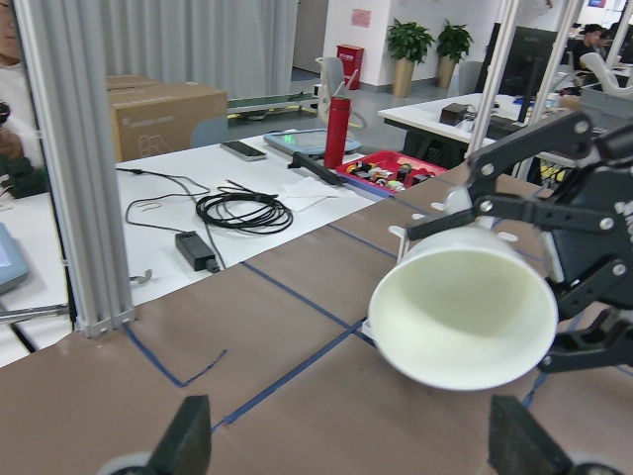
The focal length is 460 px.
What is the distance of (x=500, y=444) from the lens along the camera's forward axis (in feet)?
0.452

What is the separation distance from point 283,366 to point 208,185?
2.487ft

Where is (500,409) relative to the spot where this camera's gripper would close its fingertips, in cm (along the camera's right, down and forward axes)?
(4.2, -0.6, -2.2)

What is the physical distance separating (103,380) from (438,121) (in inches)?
77.91

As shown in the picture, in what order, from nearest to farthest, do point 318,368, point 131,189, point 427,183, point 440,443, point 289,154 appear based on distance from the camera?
point 440,443 → point 318,368 → point 131,189 → point 427,183 → point 289,154

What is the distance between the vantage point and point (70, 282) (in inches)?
22.05

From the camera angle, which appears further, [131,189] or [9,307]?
[131,189]

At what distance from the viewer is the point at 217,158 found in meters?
1.415

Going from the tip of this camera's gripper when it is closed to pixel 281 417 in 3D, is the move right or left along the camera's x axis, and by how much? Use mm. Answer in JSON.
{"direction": "left", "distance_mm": 56}

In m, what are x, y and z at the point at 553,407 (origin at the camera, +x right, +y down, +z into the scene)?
(0.303, 0.217, 0.592)

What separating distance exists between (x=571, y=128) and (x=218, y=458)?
435mm

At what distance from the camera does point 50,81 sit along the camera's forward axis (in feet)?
1.410

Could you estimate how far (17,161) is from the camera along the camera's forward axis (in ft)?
3.446

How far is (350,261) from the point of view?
84.3 centimetres

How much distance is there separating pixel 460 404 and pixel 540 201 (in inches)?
15.43

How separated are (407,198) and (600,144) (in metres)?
0.883

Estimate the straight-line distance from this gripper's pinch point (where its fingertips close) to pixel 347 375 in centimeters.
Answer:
45.2

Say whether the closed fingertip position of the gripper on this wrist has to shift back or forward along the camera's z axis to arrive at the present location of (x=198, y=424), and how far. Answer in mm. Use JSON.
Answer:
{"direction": "back", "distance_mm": 30}

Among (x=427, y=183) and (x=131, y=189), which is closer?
(x=131, y=189)

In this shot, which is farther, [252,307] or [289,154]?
[289,154]

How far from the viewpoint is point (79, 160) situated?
481 mm

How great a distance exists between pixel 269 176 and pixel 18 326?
78.8 cm

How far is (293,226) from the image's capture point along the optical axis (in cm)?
109.6

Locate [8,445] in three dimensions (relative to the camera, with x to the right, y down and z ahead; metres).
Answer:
(-0.310, 0.206, 0.454)

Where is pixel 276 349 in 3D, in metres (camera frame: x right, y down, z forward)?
(-0.058, 0.149, 0.621)

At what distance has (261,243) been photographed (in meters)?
1.009

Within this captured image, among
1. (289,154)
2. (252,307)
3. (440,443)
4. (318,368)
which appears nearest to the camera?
(440,443)
